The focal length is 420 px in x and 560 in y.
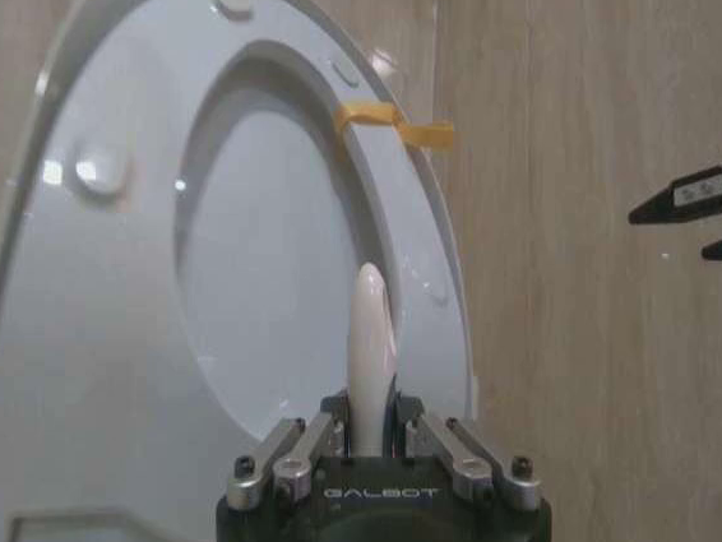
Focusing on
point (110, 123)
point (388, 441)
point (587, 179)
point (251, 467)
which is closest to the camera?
point (251, 467)

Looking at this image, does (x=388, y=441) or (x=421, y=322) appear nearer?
(x=388, y=441)

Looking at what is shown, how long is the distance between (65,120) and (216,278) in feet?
0.451

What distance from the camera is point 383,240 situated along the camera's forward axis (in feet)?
1.359

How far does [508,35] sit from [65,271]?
86.3 cm

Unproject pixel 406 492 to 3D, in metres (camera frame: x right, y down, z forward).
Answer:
(0.012, 0.046, 0.113)

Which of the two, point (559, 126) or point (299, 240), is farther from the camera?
point (559, 126)

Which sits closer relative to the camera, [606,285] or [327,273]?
[327,273]

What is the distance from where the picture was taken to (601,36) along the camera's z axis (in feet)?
2.247

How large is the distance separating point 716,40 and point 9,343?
0.791 metres

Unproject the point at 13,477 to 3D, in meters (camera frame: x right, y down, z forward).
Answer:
(-0.185, 0.082, 0.212)

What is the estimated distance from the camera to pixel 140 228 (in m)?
0.269

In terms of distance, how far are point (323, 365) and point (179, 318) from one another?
6.24 inches

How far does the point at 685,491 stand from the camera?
0.493 meters

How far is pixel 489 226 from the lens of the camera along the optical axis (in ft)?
2.647

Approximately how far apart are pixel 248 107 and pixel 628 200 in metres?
0.544

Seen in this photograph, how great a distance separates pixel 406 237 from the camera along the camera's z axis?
421 mm

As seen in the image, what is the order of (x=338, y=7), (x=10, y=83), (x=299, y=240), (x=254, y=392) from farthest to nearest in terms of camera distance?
(x=338, y=7)
(x=10, y=83)
(x=299, y=240)
(x=254, y=392)

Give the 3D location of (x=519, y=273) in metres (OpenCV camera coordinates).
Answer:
(0.282, 0.003, 0.732)

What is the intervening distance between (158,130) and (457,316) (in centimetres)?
29.6

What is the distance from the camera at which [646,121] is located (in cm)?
60.5

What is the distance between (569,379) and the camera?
2.064 feet

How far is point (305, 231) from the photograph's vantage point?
429mm
